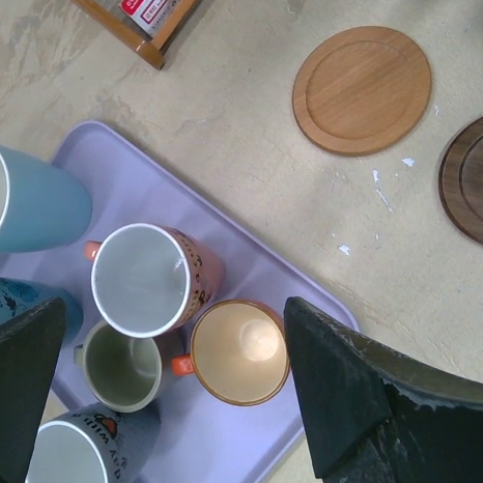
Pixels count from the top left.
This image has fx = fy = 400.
To center the gripper on the large light blue cup at (30, 219), go left or right?
Left
what sideways move puts the gripper in line with the lavender tray at (212, 442)? Give it in millimetres.
Right 21 mm
tcp to the large light blue cup at (30, 219) along the approach axis, how far
Give it in millimetres.
124 mm
